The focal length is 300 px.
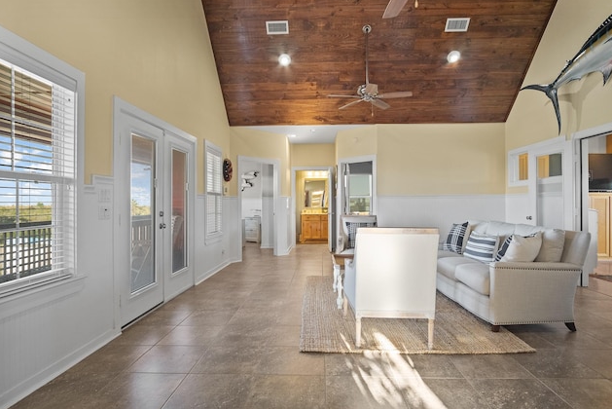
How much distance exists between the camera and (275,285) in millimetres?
4293

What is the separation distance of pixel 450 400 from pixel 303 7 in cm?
495

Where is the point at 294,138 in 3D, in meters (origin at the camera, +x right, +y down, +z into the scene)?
(-0.29, -1.61, 7.41)

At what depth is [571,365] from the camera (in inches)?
85.4

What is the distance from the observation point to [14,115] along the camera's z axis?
1808 millimetres

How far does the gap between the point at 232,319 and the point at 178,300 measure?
1.04 metres

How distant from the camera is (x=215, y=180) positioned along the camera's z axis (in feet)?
17.0

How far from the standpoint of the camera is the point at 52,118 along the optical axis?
2082 millimetres

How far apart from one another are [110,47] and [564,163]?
19.1 ft

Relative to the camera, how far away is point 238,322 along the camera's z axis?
296cm

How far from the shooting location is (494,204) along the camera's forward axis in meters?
5.96

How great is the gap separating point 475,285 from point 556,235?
2.87 feet

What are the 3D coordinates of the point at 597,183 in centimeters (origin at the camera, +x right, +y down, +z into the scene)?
(574, -41, 590)

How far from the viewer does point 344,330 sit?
2731 millimetres

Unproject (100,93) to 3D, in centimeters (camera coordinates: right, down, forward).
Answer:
(-172, -92, 253)

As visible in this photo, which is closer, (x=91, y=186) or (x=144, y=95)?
(x=91, y=186)

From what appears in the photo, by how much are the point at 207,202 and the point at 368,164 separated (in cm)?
336

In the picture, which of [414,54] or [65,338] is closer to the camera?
[65,338]

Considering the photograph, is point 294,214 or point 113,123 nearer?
point 113,123

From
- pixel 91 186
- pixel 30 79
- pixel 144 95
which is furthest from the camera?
pixel 144 95

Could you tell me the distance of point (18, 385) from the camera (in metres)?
1.82

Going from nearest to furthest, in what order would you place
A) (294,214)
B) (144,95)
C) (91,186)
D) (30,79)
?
(30,79)
(91,186)
(144,95)
(294,214)

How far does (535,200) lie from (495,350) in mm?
3740
